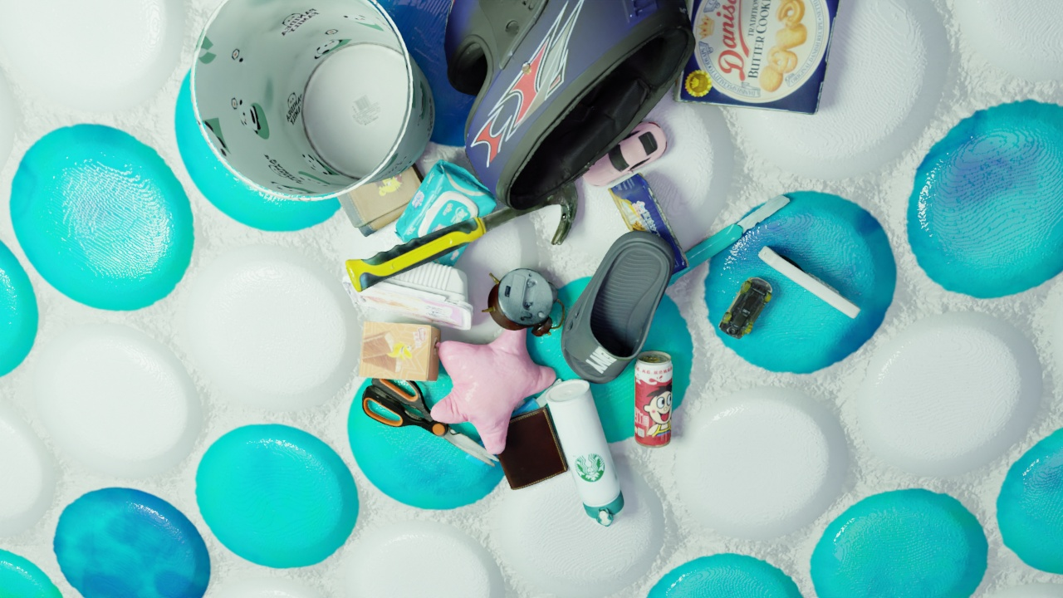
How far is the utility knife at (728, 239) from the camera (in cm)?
105.1
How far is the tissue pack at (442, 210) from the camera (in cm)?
102.7
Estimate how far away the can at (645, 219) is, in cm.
102.0
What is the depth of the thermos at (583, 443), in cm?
112.6
